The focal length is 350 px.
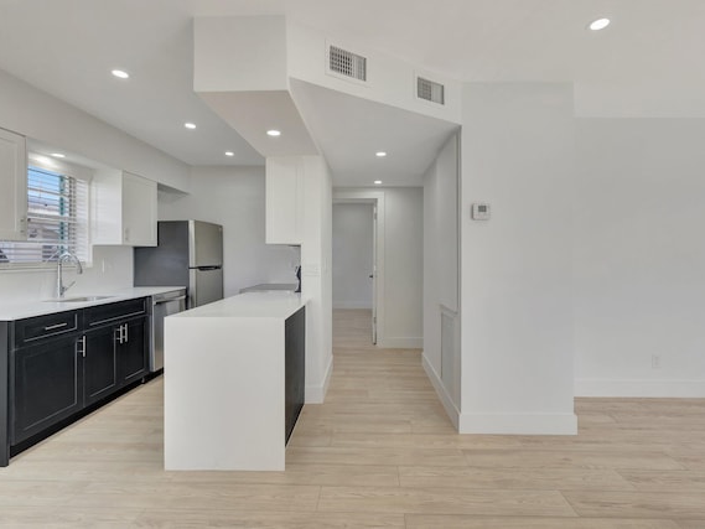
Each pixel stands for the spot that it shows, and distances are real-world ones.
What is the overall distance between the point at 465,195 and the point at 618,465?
6.60ft

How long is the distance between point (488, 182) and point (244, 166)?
363 centimetres

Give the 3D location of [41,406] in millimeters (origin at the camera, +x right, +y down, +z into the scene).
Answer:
(-2134, 981, 2496)

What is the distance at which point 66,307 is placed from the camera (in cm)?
274

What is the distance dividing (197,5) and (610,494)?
11.1 feet

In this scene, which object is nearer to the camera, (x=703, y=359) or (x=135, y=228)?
(x=703, y=359)

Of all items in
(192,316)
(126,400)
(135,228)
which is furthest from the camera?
(135,228)

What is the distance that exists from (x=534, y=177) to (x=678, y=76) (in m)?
1.19

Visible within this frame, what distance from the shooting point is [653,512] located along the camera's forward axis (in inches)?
68.7

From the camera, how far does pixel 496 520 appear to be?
1.71m

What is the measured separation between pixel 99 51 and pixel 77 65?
13.4 inches

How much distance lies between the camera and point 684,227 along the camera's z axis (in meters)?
3.12

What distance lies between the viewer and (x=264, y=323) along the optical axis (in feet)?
7.17

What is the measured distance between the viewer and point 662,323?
10.2ft

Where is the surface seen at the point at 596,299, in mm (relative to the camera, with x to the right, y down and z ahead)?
(2247, 320, 3155)

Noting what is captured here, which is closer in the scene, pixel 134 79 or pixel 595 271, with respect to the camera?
pixel 134 79

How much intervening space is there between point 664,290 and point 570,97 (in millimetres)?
2011

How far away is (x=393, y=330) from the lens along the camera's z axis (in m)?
5.06

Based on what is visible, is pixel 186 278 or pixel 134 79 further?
pixel 186 278

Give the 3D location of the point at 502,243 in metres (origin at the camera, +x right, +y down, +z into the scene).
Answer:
(1.12, -0.16, 2.59)

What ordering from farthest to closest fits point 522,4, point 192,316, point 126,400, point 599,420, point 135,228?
point 135,228 > point 126,400 > point 599,420 > point 192,316 > point 522,4

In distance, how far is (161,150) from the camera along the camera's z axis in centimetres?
432

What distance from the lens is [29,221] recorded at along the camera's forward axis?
10.1 feet
